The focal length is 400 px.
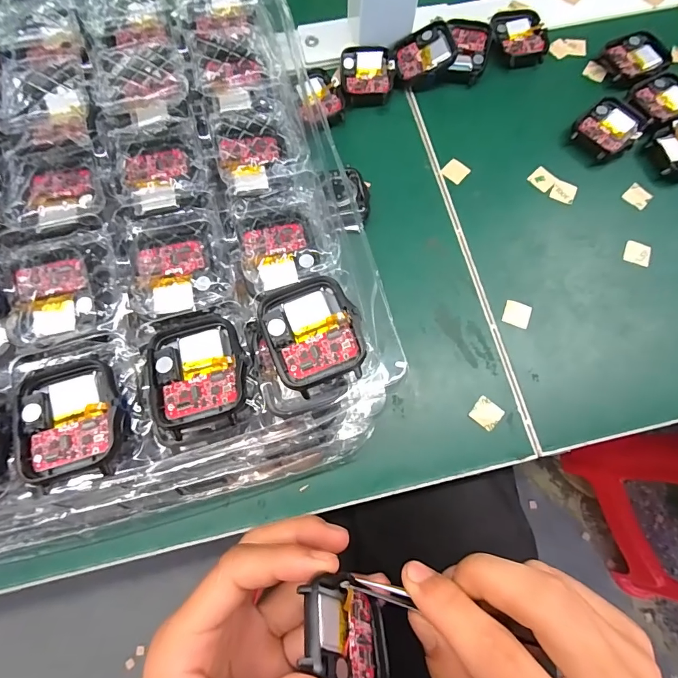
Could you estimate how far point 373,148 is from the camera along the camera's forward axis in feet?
0.908

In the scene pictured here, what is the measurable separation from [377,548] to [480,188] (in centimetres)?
28.0

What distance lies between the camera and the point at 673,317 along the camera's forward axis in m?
0.244

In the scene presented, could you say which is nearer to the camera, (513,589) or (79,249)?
(513,589)

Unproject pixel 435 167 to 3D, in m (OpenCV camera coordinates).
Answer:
(0.066, -0.118, 0.274)

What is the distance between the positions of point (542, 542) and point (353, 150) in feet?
3.144

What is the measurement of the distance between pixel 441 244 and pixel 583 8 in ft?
0.789

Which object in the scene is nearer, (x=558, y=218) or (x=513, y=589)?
(x=513, y=589)

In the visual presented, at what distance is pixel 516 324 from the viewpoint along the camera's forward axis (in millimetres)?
243

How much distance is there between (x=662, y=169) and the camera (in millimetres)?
266

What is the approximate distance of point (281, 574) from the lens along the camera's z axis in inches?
6.54

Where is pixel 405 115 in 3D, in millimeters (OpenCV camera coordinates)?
(48, -161, 287)

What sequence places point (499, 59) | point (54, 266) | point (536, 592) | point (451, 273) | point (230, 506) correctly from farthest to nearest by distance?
1. point (499, 59)
2. point (451, 273)
3. point (230, 506)
4. point (54, 266)
5. point (536, 592)

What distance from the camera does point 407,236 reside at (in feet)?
0.845

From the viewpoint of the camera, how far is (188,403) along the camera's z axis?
0.161 metres

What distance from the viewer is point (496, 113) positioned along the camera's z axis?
28.7cm

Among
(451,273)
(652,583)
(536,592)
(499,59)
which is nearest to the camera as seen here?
(536,592)

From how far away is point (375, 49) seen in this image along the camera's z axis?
0.954ft

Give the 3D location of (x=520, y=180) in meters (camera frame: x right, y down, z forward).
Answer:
(0.124, -0.109, 0.273)

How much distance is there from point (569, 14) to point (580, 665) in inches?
16.47

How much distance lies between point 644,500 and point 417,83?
3.511 ft

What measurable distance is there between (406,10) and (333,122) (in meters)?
0.091

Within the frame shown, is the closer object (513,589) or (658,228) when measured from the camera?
(513,589)
